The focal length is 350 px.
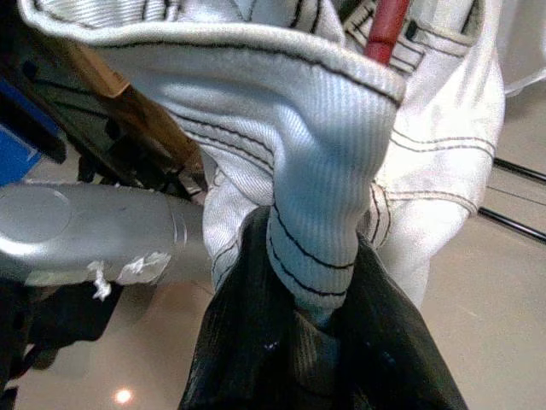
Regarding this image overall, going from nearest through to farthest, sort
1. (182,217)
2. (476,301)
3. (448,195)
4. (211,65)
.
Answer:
(211,65) → (448,195) → (182,217) → (476,301)

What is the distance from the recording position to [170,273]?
13.95 inches

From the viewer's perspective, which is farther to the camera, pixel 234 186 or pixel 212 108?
pixel 234 186

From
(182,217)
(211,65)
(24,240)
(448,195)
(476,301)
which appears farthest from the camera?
(476,301)

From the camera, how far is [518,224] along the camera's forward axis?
75.5 centimetres

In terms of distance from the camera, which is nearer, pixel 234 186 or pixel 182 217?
pixel 234 186

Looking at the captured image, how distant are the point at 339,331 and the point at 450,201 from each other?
0.222 ft

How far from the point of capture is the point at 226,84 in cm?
6.3

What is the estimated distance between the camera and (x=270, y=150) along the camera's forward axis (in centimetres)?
7.0

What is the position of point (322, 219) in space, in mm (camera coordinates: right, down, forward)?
(8, 3, 55)

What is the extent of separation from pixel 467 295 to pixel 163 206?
2.210 feet

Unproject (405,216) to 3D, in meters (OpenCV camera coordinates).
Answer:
(0.042, 0.005, 0.109)

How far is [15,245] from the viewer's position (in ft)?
0.82

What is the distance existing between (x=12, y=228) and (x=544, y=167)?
990 mm

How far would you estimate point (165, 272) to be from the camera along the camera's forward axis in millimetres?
348

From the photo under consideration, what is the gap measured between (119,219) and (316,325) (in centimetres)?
28.8

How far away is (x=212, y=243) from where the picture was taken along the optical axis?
12.4 cm

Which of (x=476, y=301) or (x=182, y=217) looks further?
(x=476, y=301)

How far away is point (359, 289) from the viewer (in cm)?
6.1

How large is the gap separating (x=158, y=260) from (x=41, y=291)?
3.88 inches

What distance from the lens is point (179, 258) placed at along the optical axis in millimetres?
355

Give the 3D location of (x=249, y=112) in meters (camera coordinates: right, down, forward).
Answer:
(-0.005, -0.017, 0.066)

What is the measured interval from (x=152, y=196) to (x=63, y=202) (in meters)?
0.09
